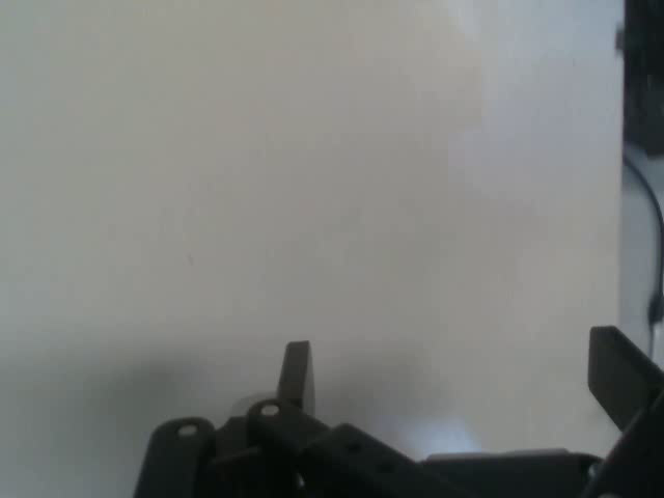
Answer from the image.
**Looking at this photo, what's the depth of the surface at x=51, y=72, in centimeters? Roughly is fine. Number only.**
30

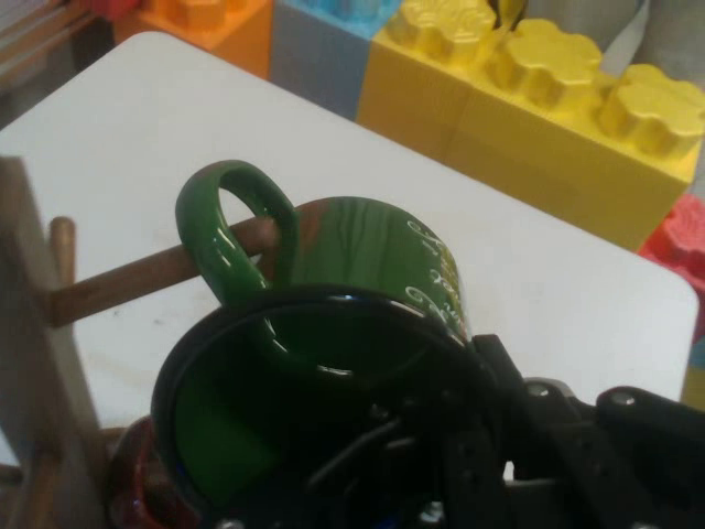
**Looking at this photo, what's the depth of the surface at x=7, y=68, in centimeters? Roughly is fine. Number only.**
81

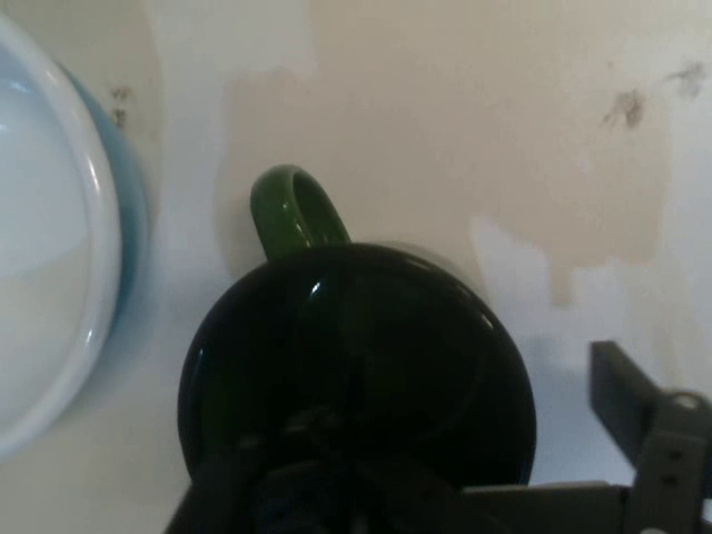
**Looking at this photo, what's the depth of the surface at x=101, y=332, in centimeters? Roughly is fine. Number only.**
18

